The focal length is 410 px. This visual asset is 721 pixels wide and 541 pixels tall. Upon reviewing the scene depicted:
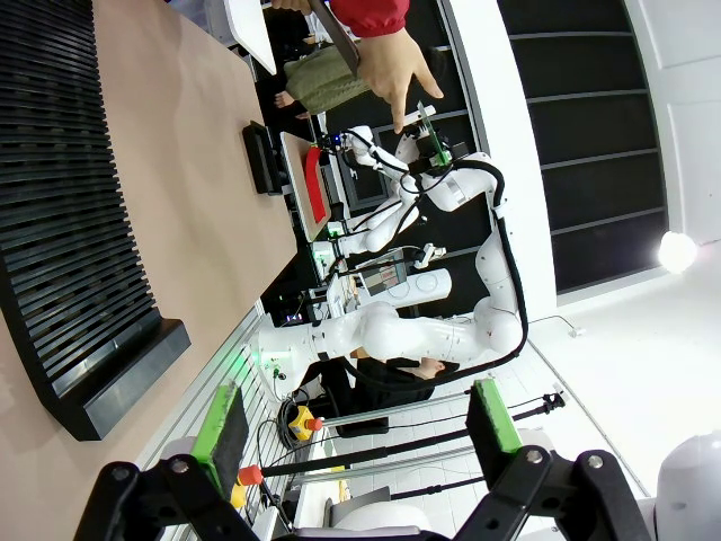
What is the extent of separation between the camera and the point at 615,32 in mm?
4078

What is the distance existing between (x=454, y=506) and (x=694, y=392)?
249.8 centimetres

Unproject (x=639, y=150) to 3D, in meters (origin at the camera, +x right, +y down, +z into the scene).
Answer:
(3.941, -1.781, 4.619)

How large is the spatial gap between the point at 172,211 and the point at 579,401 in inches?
152.18

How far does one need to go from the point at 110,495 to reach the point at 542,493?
0.380 ft

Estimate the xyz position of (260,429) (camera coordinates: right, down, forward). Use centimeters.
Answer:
(-24.3, 37.6, 93.6)

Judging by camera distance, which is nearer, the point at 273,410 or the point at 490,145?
the point at 273,410

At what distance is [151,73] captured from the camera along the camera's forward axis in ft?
1.591

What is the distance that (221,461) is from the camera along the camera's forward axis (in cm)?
10.5

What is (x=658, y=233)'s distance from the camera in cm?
499.1

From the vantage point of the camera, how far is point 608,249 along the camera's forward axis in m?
5.070

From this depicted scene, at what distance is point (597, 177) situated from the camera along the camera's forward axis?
15.603ft

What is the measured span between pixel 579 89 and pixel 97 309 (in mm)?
5684

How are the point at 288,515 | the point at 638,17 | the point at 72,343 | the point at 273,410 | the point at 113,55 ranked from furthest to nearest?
the point at 638,17 > the point at 273,410 > the point at 288,515 > the point at 113,55 > the point at 72,343

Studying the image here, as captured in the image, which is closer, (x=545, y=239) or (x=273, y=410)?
(x=273, y=410)

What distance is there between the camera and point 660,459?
231.9 cm

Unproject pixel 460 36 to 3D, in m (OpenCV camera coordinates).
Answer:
(1.168, -2.796, 4.093)

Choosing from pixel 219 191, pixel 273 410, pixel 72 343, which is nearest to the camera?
pixel 72 343

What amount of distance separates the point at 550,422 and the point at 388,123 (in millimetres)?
3738

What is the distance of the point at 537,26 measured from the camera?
4.138m

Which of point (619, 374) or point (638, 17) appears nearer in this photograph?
point (619, 374)

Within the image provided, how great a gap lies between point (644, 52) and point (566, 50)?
53.74 inches

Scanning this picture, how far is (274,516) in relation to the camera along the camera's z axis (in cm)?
75.2
